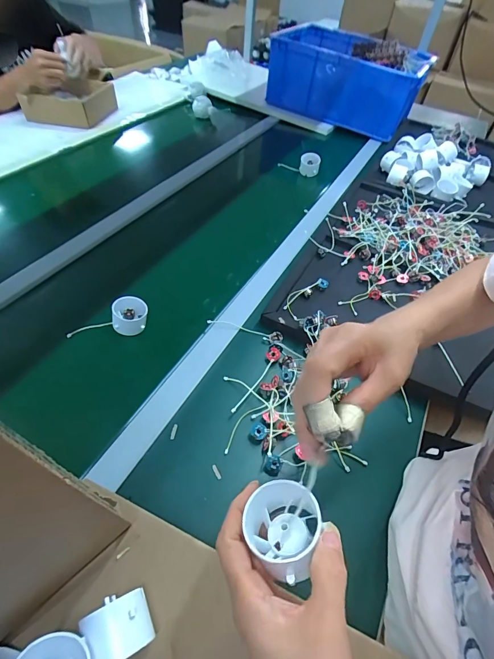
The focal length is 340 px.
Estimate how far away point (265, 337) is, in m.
0.532
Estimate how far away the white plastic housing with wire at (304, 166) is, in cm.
91.9
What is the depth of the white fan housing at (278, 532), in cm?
22.8
